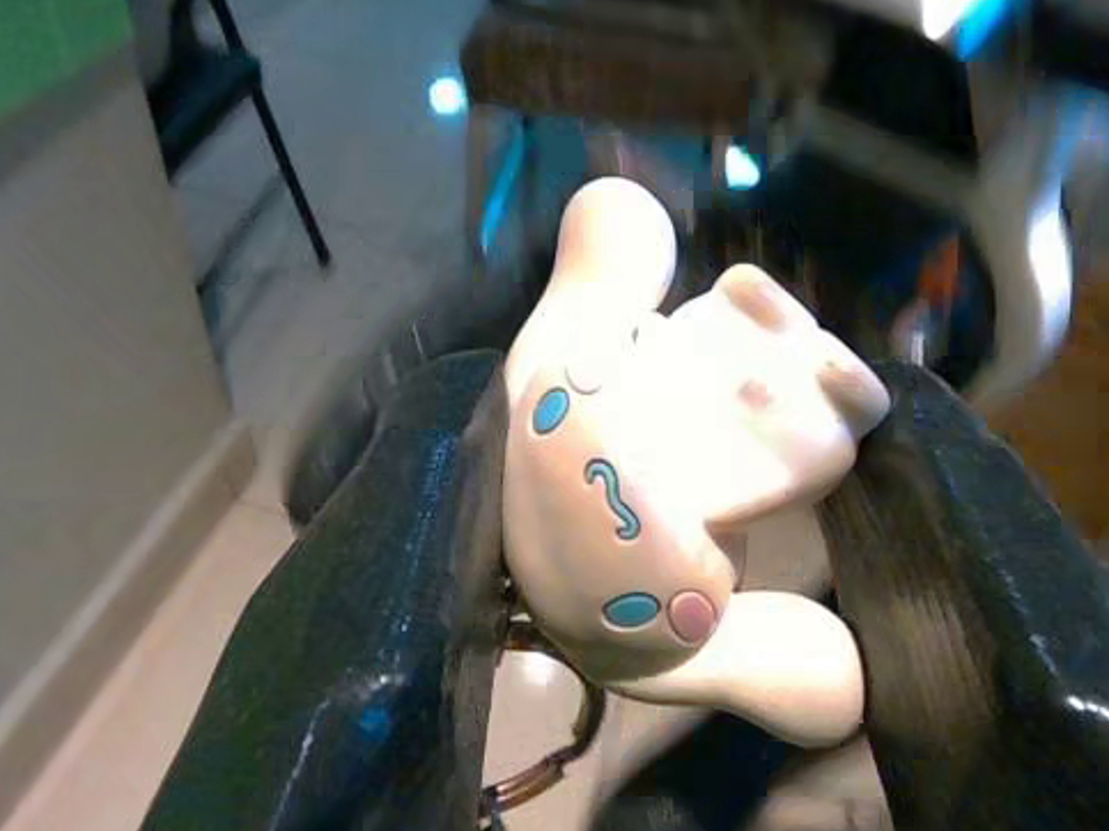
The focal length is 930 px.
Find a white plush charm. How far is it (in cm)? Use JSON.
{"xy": [662, 432], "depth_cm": 8.1}
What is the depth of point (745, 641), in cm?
8.2
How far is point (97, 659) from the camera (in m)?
0.893
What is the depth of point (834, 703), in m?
0.081
